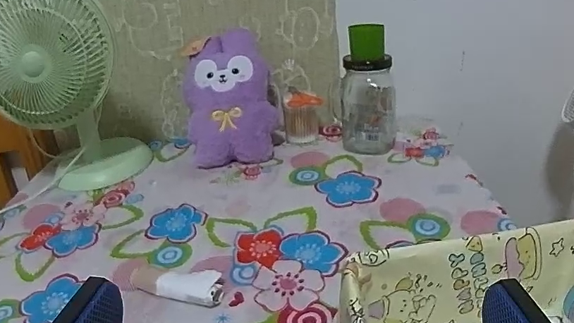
**Question:** For the yellow cartoon fabric box @ (424, 290) to reach the green desk fan, which depth direction relative to the camera is needed: farther or closer? Answer in JSON.
**Answer:** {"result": "farther"}

**Question:** Does the width of the purple plush toy fall short of 90 millimetres? Answer in JSON.
**Answer:** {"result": false}

**Question:** Which way along the image's horizontal axis does the yellow cartoon fabric box @ (424, 290) need to go to meet the purple plush toy? Reply with left or right. Answer in JSON.
**Answer:** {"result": "left"}

